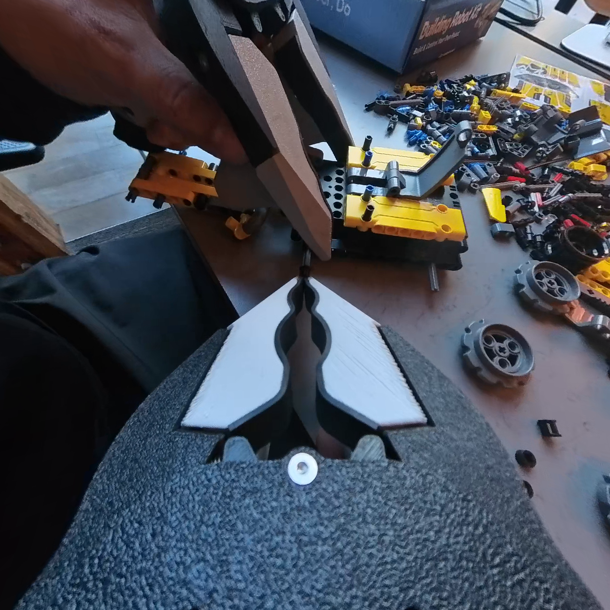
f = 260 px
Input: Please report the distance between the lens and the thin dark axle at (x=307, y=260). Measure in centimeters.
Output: Somewhere near 16.9 cm.
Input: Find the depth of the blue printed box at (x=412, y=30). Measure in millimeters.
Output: It's 255 mm away.
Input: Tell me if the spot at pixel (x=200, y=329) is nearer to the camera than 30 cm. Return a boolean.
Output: True
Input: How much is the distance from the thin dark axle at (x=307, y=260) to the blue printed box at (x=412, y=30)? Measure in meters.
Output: Around 0.281 m, point to point.
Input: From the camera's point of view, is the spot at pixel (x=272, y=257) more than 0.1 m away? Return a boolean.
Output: True
